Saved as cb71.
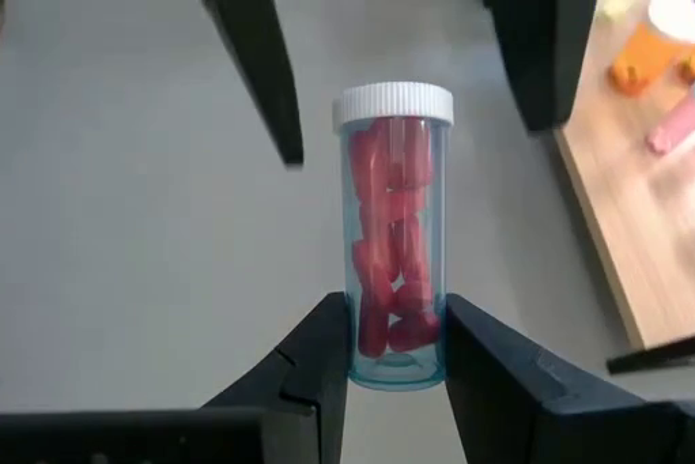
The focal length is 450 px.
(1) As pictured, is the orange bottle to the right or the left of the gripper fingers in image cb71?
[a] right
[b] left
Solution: a
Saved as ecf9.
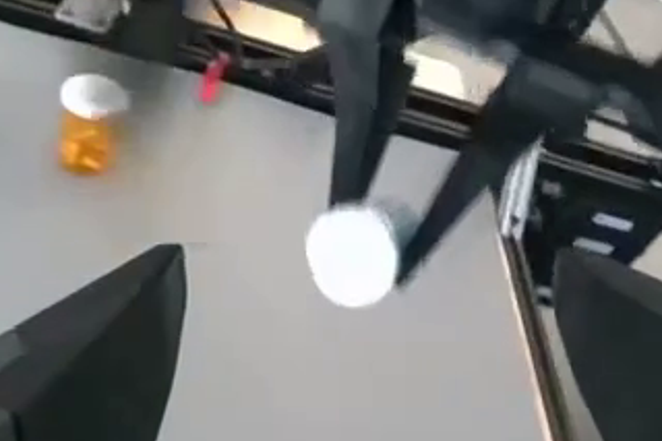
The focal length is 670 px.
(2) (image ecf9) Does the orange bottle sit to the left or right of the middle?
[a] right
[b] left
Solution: b
